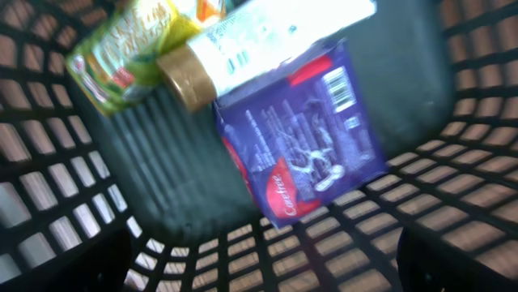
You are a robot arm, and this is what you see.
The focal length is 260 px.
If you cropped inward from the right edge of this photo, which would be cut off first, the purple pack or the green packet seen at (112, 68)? the purple pack
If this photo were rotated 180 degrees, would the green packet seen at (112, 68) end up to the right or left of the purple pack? right
